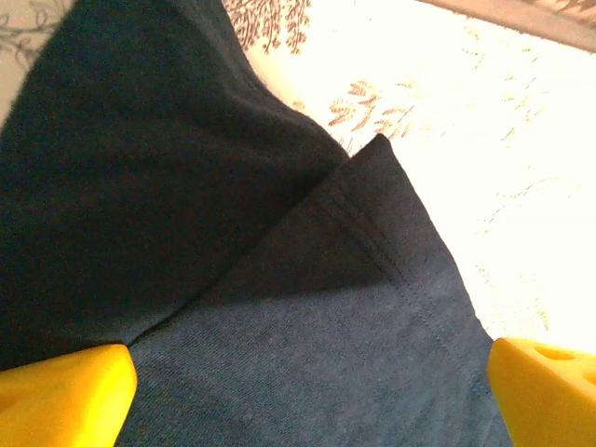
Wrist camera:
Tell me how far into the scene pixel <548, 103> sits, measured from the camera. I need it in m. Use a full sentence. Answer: The estimated depth of pixel <548, 103> from the camera is 0.227 meters.
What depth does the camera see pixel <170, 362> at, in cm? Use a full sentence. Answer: Along the camera's viewing axis, pixel <170, 362> is 10.0 centimeters out.
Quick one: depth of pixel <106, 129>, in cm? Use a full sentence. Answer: From the viewpoint of this photo, pixel <106, 129> is 9.2 centimeters away.
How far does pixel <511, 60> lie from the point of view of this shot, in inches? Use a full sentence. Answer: Pixel <511, 60> sits 8.1 inches from the camera.
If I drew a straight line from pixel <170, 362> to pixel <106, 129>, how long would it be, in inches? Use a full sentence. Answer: In the real scene, pixel <170, 362> and pixel <106, 129> are separated by 2.5 inches, point to point.
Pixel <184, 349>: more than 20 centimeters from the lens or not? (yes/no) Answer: No
